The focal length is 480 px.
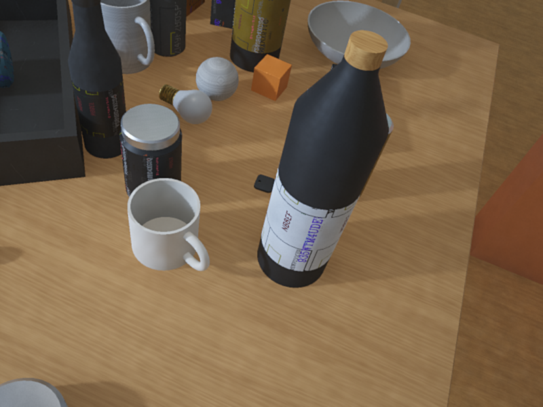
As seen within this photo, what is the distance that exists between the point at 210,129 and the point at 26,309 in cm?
35.6

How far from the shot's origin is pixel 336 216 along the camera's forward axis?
0.474 m

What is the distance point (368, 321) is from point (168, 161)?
30.2cm

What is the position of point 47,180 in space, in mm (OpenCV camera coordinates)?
(-290, -29, 620)

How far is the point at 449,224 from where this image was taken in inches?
27.03

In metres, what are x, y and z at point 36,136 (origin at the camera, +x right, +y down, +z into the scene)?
(-0.277, -0.080, 0.567)

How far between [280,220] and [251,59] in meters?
0.410

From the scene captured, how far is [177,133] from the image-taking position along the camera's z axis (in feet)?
1.806

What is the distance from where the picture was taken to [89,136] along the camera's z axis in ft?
2.069

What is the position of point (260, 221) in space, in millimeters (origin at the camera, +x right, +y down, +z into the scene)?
(-15, 24, 635)

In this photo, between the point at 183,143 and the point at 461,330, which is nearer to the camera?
the point at 183,143

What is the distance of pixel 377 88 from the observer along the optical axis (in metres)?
0.390

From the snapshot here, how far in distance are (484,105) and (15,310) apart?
2.677ft

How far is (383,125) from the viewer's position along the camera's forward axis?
1.348 ft

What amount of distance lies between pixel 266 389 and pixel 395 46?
0.686m

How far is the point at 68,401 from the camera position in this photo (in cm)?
46.4

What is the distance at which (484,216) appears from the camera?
165.6 centimetres

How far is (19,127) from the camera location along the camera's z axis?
66.6 centimetres

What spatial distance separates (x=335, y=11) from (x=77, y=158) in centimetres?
59.1

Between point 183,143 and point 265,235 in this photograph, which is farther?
point 183,143

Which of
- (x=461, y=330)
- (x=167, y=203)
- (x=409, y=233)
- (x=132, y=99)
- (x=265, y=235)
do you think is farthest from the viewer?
(x=461, y=330)

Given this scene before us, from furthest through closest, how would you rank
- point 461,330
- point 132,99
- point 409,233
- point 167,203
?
point 461,330 → point 132,99 → point 409,233 → point 167,203
